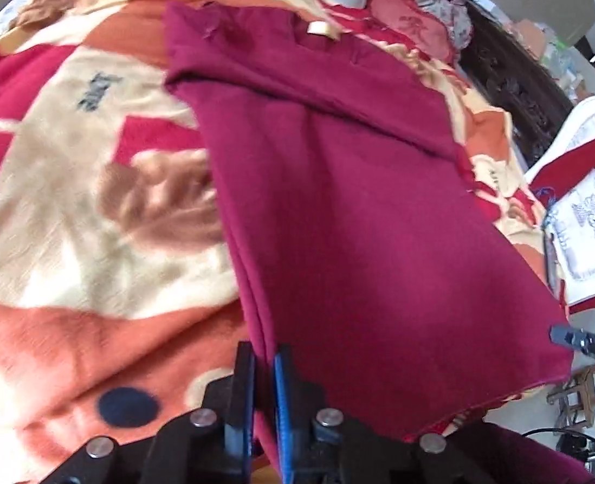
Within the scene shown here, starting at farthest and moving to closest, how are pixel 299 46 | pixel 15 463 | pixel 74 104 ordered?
1. pixel 299 46
2. pixel 74 104
3. pixel 15 463

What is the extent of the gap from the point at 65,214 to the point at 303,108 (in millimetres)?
255

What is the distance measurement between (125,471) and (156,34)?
397 mm

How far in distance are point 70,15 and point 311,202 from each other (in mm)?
395

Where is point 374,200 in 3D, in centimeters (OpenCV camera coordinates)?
(6.9, -3.7, 29.2)

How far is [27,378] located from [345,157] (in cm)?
31.4

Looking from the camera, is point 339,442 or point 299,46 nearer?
point 339,442

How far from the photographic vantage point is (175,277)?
0.624 ft

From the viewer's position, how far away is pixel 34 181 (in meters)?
0.167

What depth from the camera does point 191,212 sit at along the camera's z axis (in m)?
0.225

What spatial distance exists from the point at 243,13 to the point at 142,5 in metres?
0.133

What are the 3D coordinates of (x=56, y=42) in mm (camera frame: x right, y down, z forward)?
(-235, -214, 227)

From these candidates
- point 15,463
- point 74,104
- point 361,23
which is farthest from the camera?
point 361,23

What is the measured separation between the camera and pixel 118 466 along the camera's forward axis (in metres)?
0.056

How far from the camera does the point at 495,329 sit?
24.3cm

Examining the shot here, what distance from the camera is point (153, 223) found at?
0.686 feet

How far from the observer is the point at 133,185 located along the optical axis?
0.219 meters

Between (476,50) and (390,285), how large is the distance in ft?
5.279

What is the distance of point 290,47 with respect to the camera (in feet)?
1.220

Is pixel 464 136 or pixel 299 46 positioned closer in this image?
pixel 299 46

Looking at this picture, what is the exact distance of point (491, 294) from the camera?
0.265 m

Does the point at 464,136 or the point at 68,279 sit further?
the point at 464,136

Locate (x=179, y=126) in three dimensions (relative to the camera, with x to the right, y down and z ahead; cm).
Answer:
(-10.0, -10.2, 26.3)
